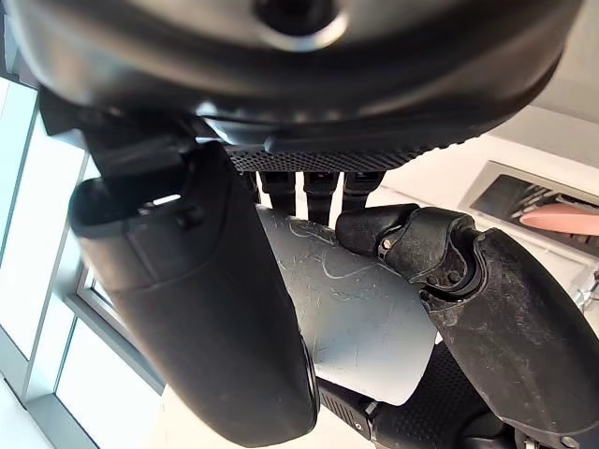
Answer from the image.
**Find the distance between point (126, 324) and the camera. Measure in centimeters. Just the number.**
5.8

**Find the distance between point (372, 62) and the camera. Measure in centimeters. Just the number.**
4.6

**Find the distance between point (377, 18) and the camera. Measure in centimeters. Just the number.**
4.1

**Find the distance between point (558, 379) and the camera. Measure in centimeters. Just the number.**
8.2

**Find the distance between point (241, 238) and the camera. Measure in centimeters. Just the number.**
6.1

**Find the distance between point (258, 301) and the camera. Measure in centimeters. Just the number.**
6.6

